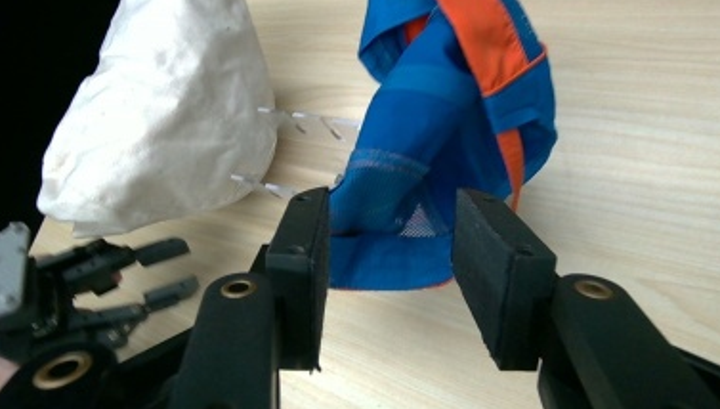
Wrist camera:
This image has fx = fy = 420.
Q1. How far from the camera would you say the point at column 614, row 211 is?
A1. 0.292 m

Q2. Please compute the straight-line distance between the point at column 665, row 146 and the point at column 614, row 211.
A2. 0.058 m

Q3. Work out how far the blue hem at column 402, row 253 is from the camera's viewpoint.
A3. 0.228 m

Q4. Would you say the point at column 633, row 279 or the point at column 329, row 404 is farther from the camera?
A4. the point at column 329, row 404

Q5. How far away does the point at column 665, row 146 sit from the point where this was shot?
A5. 0.290 m

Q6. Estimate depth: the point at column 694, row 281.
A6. 0.265 m

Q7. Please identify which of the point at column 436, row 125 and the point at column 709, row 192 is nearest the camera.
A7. the point at column 436, row 125

